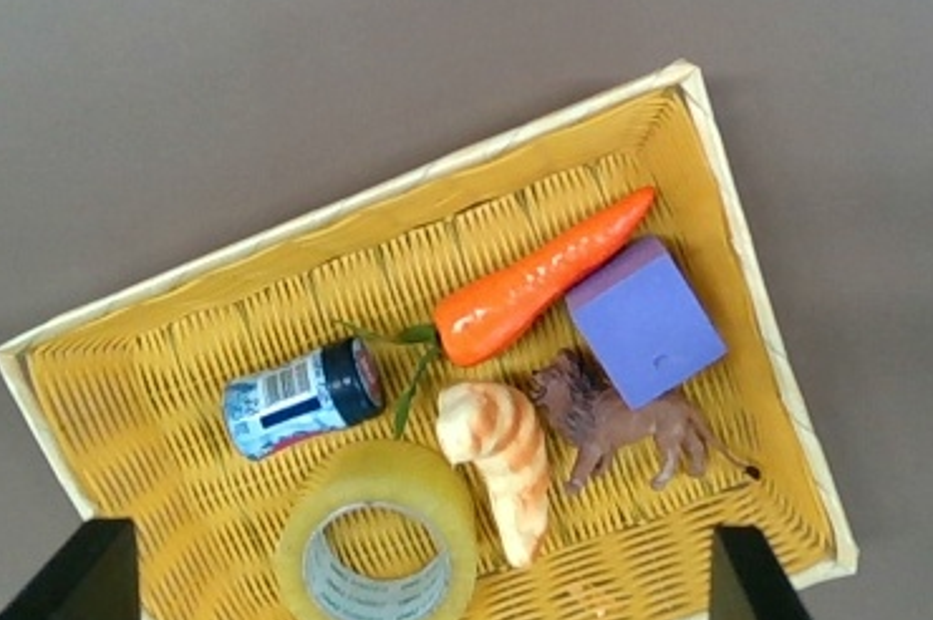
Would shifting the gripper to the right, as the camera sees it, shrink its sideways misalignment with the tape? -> no
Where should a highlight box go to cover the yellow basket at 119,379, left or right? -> left
